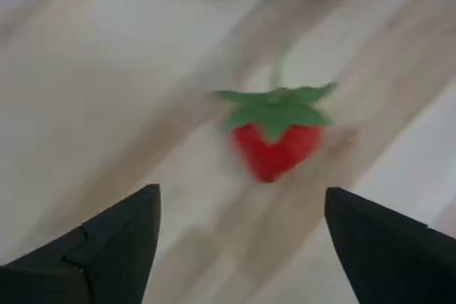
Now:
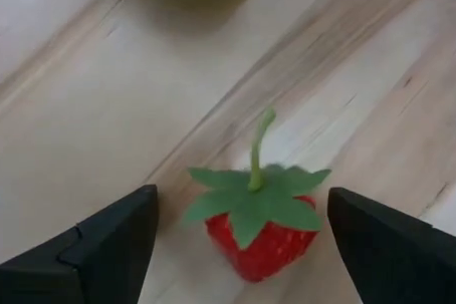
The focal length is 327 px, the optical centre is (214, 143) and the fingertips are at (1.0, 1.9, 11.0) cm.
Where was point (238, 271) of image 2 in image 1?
[253, 171]
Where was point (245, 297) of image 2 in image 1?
[250, 195]
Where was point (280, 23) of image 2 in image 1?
out of view
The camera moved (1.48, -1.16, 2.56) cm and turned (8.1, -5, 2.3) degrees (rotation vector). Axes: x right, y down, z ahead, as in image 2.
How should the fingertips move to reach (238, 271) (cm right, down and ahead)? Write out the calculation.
Same point in image 1: (253, 171)
Lens distortion: small
Corrected for the turn = (253, 171) rotated by (-8.1, 5, -2.3) degrees = (286, 217)
Disparity in y = 217 − 271 = -54 px
Pixels from centre = 217 − 143 = 74 px
Depth = (focal length × move down − pixels from centre × move ahead) / disparity = (327 × (-1.16) − 74 × 2.56) / (-54) = (-379.32 − 189.44) / (-54) = -568.76 / (-54) = 10.5 cm
Right of the camera = (x − centre x) × depth / focal length = (238 − 214) × 10.5 / 327 = 0.8 cm
Down from the camera = (y − centre y) × depth / focal length = (271 − 143) × 10.5 / 327 = 4.1 cm
From the fingertips = (right, down, depth) − fingertips = (0.8, 4.1, 10.5) − (1.0, 1.9, 11.0) = (-0.2, 2.2, -0.5) cm
Between the fingers? no
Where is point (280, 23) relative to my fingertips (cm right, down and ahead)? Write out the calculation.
Same point in image 1: out of view, so can't triangulate
Estimated depth ≈ 11.3 cm
Right of the camera = (x − centre x) × depth / focal length = (280 − 214) × 11.3 / 327 = 2.3 cm
Down from the camera = (y − centre y) × depth / focal length = (23 − 143) × 11.3 / 327 = -4.1 cm
From the fingertips = (right, down, depth) − fingertips = (2.3, -4.1, 11.3) − (1.0, 1.9, 11.0) = (1.3, -6.0, 0.3) cm
Between the fingers? no
